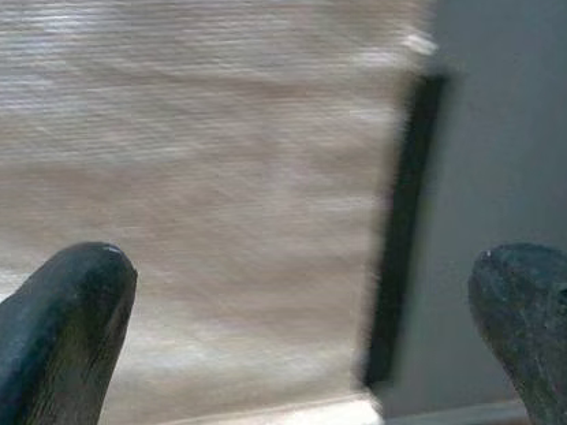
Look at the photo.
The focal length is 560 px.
farther from camera (the surface at (x=532, y=395) vs the surface at (x=353, y=241)) = surface at (x=353, y=241)
the surface at (x=178, y=212) camera range (centimeters) = 17
the surface at (x=92, y=8) z distance from camera (centimeters) = 15
foreground pick, the surface at (x=56, y=152) vs the surface at (x=384, y=347) = surface at (x=56, y=152)
camera depth of the surface at (x=373, y=366) (centimeters) = 22
estimated 3D distance, the surface at (x=384, y=347) to the surface at (x=373, y=366) (centimeters) = 1
the surface at (x=56, y=152) / the surface at (x=532, y=395) distance (centimeters) = 14
